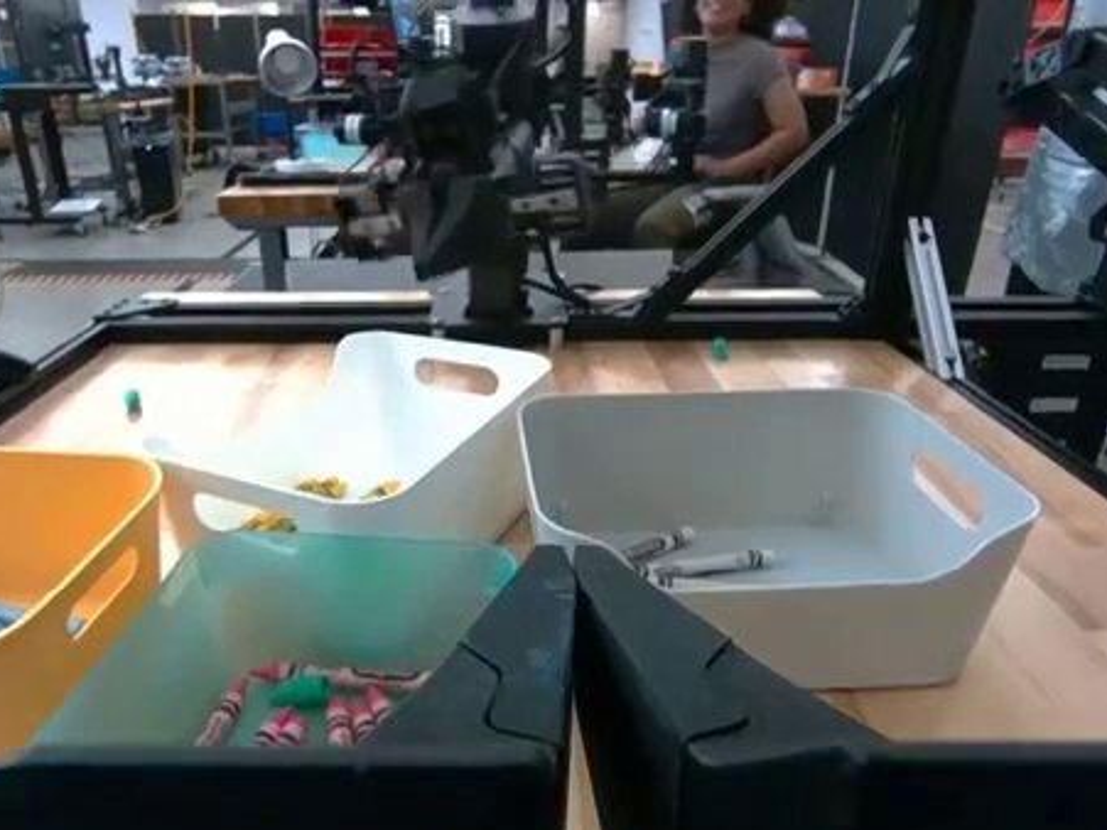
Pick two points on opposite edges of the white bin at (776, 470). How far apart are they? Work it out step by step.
Physical size ≈ 20.0 cm
Edges: (583, 395), (985, 616)
Size in pixels = √((985 − 583)² + (616 − 395)²) = 459 px
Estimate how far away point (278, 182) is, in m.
1.781
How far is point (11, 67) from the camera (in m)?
4.489
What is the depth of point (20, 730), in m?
0.263
